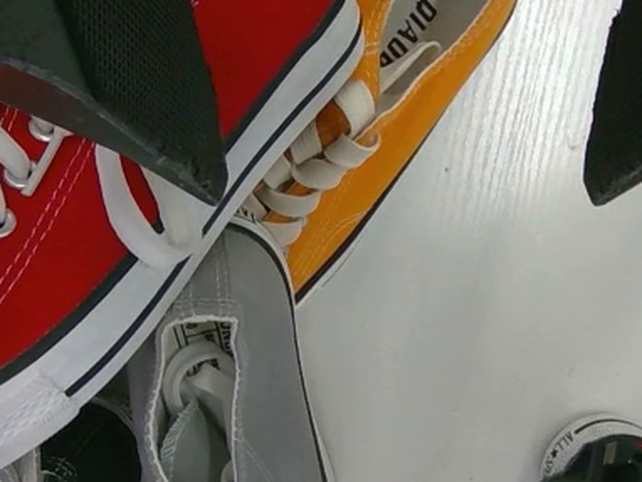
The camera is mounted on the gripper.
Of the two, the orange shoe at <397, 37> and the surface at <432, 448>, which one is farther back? My answer is the surface at <432, 448>.
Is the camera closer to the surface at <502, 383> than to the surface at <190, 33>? no
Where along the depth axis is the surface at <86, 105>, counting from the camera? 9.4 cm from the camera.
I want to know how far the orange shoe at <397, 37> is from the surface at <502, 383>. Just about 18.5 cm.
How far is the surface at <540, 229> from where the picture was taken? Around 33.2 cm.
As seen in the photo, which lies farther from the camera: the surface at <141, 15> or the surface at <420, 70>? The surface at <420, 70> is deeper.
